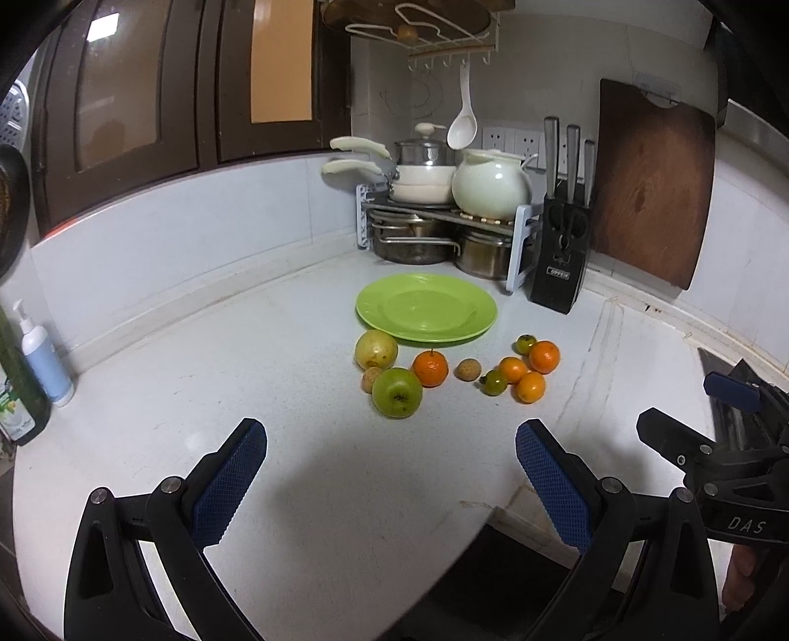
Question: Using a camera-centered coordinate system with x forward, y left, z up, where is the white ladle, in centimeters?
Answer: (52.7, -14.9, 42.1)

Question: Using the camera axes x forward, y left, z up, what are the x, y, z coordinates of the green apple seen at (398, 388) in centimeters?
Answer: (28.2, -0.7, -5.0)

